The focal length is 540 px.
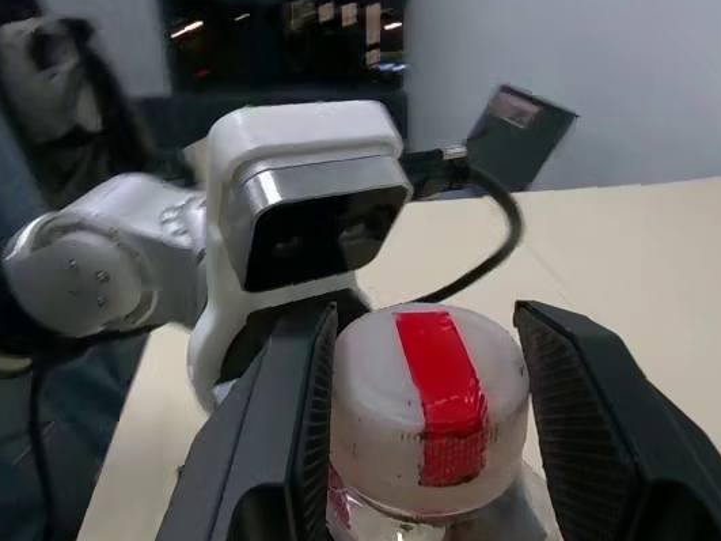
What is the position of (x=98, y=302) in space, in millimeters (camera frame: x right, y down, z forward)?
(-117, 14, 240)

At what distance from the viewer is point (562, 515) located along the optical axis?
7.7 centimetres

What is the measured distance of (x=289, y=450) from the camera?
0.204 ft

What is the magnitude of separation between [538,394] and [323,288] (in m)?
0.089

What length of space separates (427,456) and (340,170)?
0.233 ft

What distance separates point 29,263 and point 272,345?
20.5 cm

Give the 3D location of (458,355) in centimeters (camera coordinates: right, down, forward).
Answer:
(1.7, 1.4, 9.0)

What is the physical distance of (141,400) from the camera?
0.401 metres

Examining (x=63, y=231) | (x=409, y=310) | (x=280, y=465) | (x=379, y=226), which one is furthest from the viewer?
(x=63, y=231)

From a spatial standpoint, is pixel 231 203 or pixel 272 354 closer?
pixel 272 354

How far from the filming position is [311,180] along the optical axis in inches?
4.94

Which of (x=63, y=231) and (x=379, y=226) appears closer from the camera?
(x=379, y=226)

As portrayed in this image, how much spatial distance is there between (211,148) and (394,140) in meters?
0.046

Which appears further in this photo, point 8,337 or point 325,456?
point 8,337

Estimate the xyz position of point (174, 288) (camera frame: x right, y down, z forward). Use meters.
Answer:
(-0.080, 0.008, 0.231)

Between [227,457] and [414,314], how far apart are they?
0.047 metres

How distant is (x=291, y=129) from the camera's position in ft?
0.426

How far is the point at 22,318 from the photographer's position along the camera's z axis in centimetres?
25.0

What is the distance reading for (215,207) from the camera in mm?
139

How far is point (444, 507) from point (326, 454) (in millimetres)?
27

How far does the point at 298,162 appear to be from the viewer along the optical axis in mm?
127

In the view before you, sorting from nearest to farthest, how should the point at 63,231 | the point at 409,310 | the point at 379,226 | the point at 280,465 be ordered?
the point at 280,465, the point at 409,310, the point at 379,226, the point at 63,231

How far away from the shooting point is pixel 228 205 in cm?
13.4
